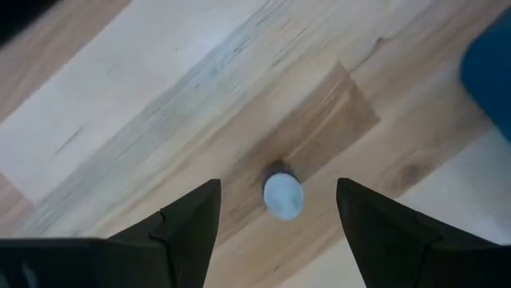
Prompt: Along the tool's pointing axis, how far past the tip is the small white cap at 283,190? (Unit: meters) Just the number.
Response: 0.013

